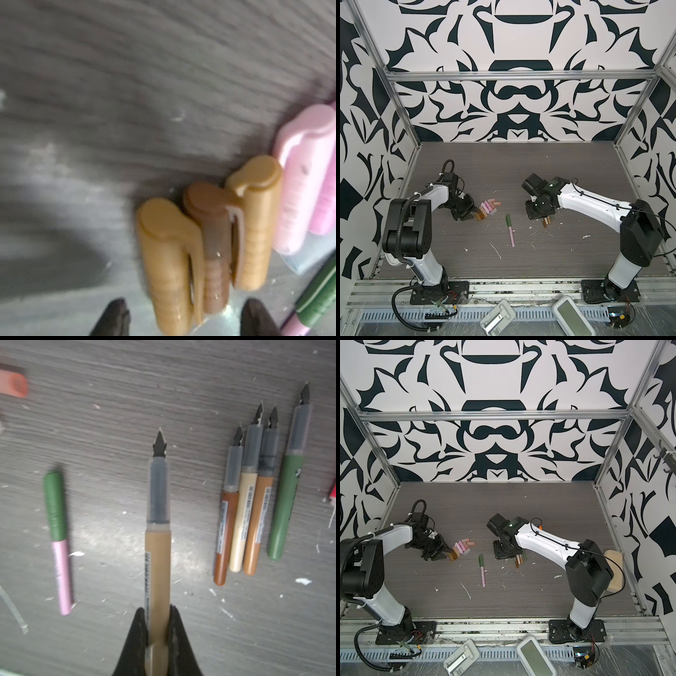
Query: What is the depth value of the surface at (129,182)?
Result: 85 millimeters, roughly.
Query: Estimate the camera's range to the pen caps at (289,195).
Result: Roughly 107 millimeters from the viewpoint.
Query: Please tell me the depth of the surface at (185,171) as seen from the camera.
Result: The surface at (185,171) sits about 92 millimeters away.
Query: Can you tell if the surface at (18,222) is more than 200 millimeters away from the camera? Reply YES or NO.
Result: NO.
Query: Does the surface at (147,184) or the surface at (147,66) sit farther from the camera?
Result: The surface at (147,184) sits farther back.
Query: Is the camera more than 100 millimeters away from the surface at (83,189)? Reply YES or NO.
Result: NO.
